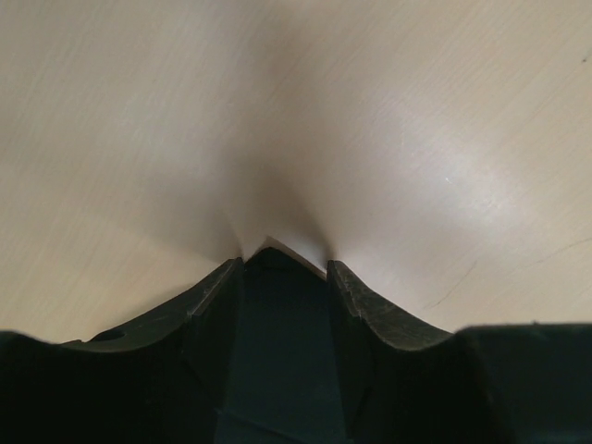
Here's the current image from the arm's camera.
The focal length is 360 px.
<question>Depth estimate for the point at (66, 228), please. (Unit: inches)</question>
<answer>Close to 5.7 in.</answer>
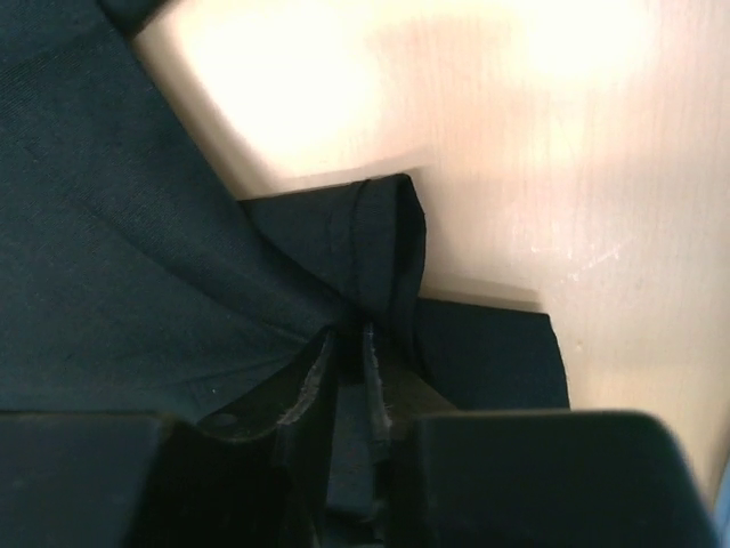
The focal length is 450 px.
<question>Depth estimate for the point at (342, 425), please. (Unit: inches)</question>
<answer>Close to 5.9 in.</answer>
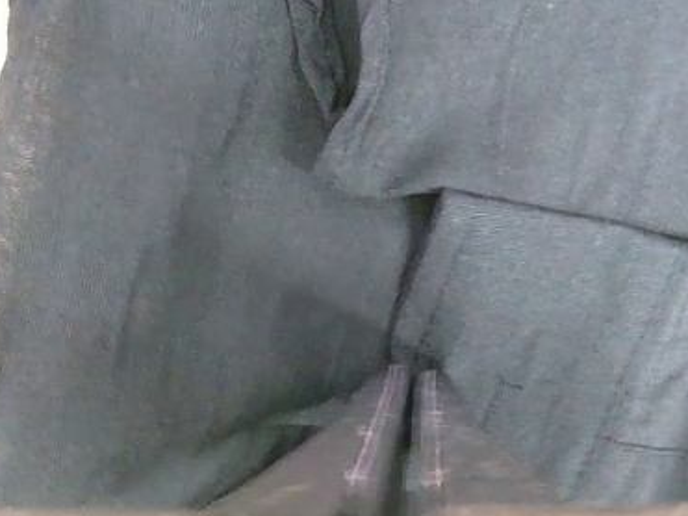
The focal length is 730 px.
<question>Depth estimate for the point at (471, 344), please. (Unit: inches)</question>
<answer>Close to 5.7 in.</answer>
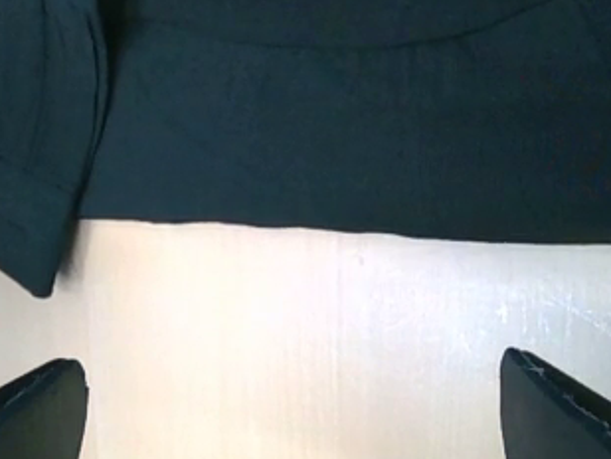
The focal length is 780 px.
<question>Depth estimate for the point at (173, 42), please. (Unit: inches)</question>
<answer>Close to 11.2 in.</answer>
